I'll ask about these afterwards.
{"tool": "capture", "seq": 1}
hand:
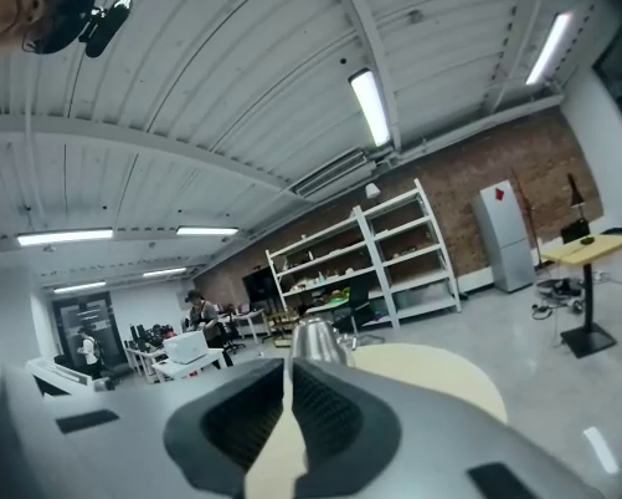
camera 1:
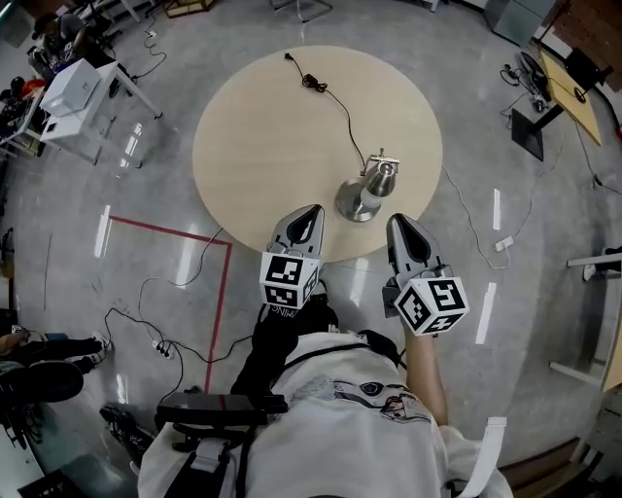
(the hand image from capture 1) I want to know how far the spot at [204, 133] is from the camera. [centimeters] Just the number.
151
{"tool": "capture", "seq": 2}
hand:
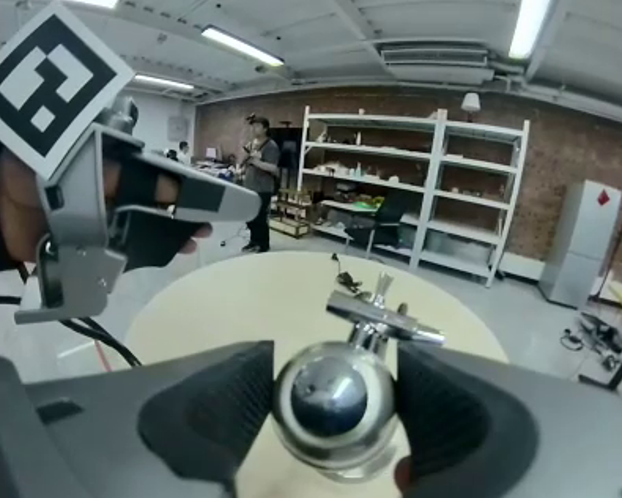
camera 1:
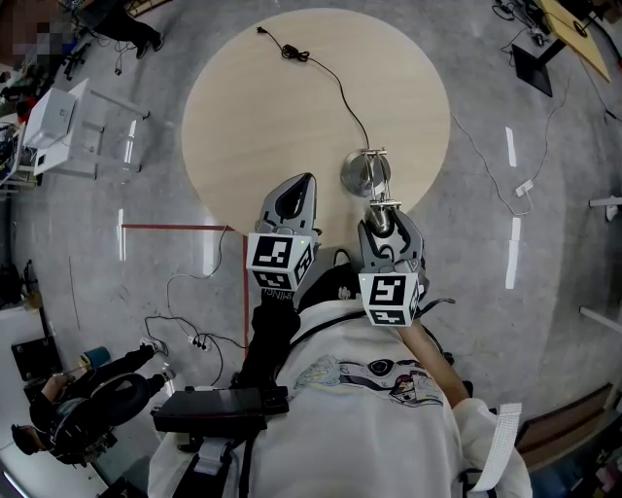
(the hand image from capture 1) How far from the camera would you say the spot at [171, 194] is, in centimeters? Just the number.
206
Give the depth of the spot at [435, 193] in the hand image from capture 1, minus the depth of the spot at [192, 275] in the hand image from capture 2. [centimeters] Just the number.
209
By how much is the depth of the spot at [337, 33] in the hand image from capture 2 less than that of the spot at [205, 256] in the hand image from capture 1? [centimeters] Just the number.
266
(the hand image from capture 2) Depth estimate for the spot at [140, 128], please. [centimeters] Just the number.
445
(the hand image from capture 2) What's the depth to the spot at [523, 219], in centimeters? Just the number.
237
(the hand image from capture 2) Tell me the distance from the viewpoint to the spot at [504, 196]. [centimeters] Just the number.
234
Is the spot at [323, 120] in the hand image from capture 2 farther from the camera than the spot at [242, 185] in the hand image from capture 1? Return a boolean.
True
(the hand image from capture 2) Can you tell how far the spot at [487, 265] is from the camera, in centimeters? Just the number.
261
